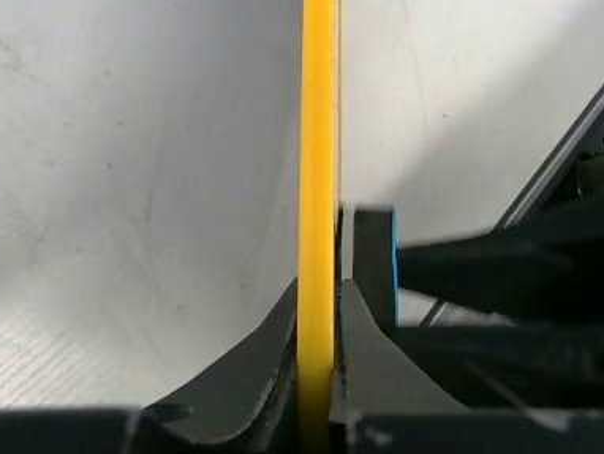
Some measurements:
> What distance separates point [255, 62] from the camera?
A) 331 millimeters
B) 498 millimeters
A
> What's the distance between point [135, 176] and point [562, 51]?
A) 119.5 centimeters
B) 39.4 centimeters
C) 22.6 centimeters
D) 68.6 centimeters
B
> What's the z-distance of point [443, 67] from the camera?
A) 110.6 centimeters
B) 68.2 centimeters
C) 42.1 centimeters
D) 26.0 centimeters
C
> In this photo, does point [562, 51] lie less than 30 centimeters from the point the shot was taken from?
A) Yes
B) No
B
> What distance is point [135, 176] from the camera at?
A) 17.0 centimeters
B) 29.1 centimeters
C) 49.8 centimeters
B
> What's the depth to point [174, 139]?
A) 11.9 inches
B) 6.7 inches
A
